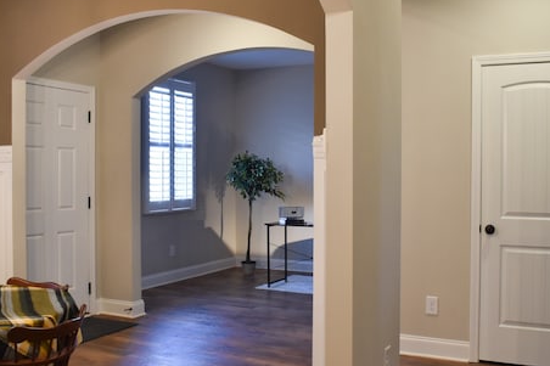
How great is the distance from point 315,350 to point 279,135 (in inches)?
202

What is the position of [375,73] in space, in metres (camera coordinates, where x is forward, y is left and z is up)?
(2.85, -0.49, 0.53)

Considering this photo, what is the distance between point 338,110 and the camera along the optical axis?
261 centimetres

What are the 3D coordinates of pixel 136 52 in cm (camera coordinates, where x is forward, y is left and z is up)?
(541, 127, 120)

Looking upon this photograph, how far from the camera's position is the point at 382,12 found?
295 cm

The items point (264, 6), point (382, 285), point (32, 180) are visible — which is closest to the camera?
point (382, 285)

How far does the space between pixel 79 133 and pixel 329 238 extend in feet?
11.6

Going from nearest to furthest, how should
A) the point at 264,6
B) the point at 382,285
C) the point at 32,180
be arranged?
1. the point at 382,285
2. the point at 264,6
3. the point at 32,180

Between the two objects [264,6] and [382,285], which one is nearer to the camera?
[382,285]

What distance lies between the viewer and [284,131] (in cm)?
824

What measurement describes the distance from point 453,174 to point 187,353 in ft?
7.70

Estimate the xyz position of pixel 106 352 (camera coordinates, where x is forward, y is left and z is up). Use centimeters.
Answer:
(442, 126, -126)

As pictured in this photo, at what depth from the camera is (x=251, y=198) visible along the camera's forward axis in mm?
7766

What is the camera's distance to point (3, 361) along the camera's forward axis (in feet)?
7.17

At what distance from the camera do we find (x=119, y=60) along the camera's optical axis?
18.1 feet

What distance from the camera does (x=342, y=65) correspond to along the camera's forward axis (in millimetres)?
2583

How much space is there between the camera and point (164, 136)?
7226mm

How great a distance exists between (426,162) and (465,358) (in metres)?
1.43

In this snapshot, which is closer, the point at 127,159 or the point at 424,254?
the point at 424,254

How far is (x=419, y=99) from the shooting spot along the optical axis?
14.1 ft

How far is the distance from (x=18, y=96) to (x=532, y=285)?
13.5ft

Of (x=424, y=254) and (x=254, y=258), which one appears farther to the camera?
(x=254, y=258)

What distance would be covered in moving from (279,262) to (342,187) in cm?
580
